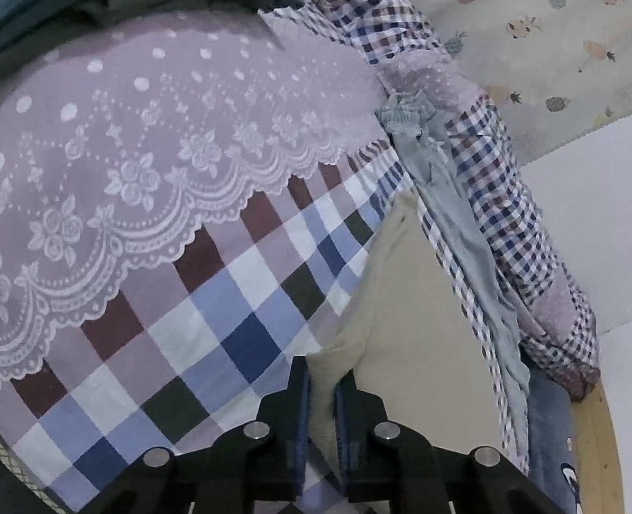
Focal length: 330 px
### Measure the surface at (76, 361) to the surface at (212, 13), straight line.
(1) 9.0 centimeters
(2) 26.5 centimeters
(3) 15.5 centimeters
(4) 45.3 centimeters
(2) 26.5 centimeters

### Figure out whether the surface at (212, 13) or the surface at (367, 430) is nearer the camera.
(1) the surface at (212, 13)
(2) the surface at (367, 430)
(2) the surface at (367, 430)

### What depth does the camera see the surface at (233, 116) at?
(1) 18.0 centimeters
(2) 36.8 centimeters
(1) 18.0 centimeters

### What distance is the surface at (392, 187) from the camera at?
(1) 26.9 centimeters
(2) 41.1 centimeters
(2) 41.1 centimeters

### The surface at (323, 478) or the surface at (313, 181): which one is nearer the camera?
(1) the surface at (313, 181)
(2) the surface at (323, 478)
(2) the surface at (323, 478)

